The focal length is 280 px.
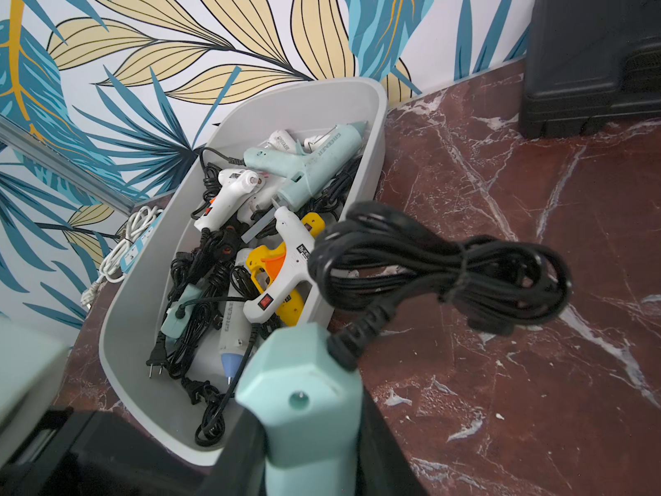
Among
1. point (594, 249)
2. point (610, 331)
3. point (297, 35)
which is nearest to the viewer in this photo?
point (610, 331)

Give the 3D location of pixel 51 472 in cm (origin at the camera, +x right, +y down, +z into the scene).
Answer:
(-10.6, 7.9, 9.8)

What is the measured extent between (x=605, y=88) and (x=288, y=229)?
0.330 m

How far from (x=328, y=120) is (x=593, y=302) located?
0.390 metres

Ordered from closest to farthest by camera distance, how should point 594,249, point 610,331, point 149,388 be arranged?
point 610,331 → point 594,249 → point 149,388

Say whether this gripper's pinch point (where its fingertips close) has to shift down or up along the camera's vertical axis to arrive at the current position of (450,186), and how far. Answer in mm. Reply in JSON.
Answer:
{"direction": "up", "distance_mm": 122}

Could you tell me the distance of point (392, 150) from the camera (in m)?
0.427

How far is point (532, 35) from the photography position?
1.115 ft

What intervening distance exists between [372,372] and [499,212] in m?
0.216

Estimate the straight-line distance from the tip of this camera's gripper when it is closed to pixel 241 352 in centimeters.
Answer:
26.9

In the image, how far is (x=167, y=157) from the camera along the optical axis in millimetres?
606

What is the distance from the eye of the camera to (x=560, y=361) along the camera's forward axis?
0.251 metres

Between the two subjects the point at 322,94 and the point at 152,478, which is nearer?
the point at 152,478

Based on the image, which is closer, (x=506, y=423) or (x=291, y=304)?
(x=506, y=423)

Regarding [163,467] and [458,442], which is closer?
[163,467]

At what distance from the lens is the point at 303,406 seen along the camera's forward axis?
72mm

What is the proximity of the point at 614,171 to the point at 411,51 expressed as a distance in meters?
0.293

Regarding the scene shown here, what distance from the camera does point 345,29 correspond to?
408mm

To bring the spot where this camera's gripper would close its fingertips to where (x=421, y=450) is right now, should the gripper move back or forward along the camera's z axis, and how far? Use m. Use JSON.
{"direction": "forward", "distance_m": 0.163}

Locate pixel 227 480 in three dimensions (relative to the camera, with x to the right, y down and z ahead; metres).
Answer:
(-0.022, 0.046, 0.058)

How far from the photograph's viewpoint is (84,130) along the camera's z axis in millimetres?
548

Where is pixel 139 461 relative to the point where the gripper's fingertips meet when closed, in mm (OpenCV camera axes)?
(-75, 36, 19)

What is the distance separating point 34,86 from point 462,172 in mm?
747

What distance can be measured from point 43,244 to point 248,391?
0.802 meters

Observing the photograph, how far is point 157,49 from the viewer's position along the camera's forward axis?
424 mm

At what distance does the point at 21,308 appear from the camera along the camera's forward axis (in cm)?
52.5

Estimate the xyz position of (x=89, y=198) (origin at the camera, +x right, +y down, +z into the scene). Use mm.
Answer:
(-628, -120, 671)
